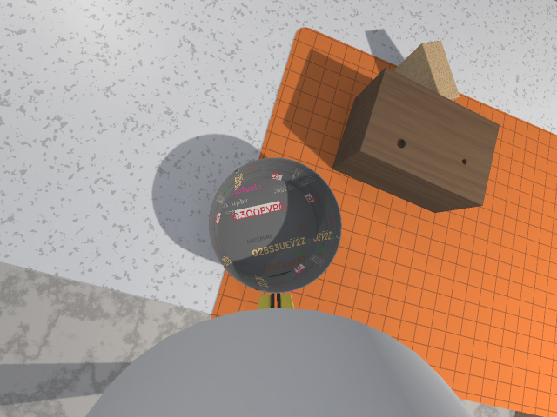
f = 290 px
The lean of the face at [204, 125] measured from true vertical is 90 degrees.
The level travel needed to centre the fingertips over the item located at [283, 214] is 2.4 inches.
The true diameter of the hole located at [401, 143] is 0.5 inches.
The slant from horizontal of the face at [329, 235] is 80 degrees.
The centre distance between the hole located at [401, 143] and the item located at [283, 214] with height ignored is 6.6 inches.
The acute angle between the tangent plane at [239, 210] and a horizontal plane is 0 degrees.
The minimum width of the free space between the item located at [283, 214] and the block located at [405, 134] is 1.9 inches.
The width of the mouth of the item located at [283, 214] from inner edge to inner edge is 5.6 inches.
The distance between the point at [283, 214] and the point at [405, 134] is 6.7 inches.
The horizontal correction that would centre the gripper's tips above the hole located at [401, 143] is 9.0 inches.
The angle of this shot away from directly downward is 15 degrees.
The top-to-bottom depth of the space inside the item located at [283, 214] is 2.1 inches.
